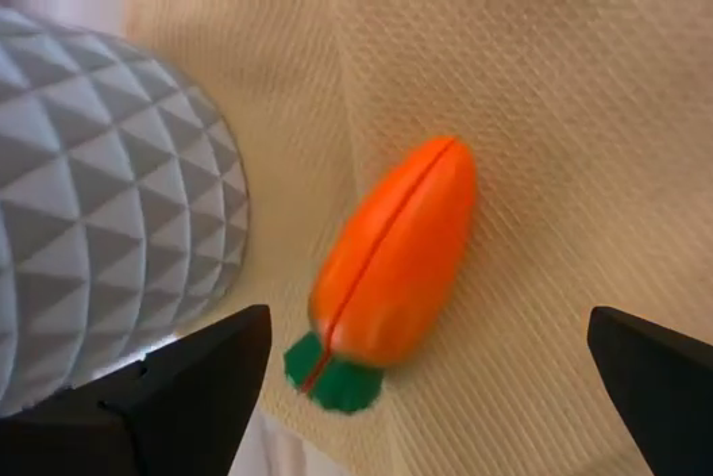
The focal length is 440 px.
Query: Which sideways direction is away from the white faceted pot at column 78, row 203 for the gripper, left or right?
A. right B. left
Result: A
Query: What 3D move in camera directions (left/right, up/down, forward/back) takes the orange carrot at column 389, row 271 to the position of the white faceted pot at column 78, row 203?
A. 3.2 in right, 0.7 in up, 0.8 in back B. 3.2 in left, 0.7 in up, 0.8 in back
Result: B
